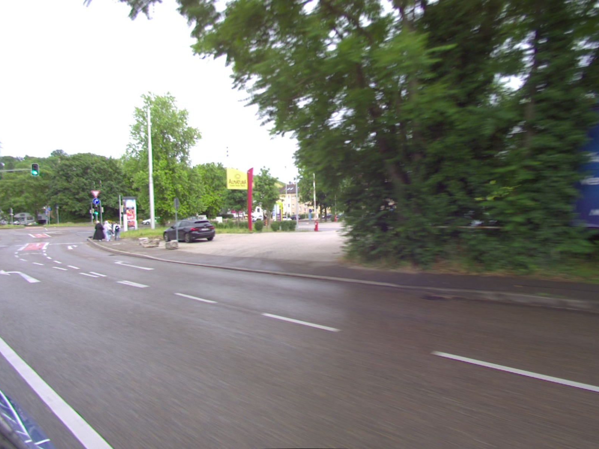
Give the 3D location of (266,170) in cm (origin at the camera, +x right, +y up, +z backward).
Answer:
(-334, 536, -3791)

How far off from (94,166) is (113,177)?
383 centimetres

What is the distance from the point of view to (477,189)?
9413mm

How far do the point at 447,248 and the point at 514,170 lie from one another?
2.25 meters

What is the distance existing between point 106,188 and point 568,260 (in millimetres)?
80614

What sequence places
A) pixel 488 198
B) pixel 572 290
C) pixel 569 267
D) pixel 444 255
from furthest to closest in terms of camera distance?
1. pixel 444 255
2. pixel 488 198
3. pixel 569 267
4. pixel 572 290

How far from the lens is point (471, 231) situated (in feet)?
28.9

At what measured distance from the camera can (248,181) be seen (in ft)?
105

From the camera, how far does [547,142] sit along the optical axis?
7.72 m

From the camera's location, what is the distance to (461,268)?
8615 millimetres

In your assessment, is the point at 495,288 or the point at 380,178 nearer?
the point at 495,288

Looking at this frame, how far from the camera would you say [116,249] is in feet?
68.8

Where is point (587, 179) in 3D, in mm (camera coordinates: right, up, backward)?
(6252, 954, -7936)

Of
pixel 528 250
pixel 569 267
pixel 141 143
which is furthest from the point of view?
pixel 141 143

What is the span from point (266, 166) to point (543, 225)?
31460 millimetres

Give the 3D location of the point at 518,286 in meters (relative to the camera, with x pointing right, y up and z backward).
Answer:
(4.05, -1.11, -6.80)

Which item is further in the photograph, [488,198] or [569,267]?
[488,198]

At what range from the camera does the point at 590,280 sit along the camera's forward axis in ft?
22.2

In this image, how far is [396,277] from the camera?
8.64 m

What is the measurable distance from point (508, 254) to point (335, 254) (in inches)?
246

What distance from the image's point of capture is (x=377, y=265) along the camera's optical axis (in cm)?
992

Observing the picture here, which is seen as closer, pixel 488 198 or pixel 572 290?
pixel 572 290

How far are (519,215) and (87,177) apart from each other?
8220 cm
